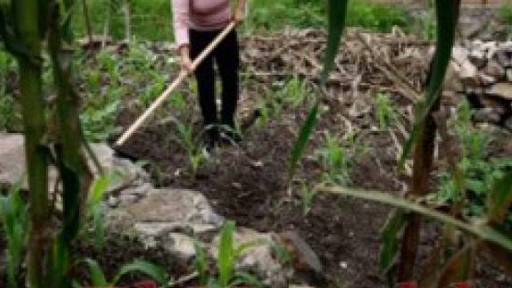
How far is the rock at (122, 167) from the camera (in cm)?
213.9
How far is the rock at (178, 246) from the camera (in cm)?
141.6
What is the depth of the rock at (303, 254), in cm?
159.8
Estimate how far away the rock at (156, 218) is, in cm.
166.0
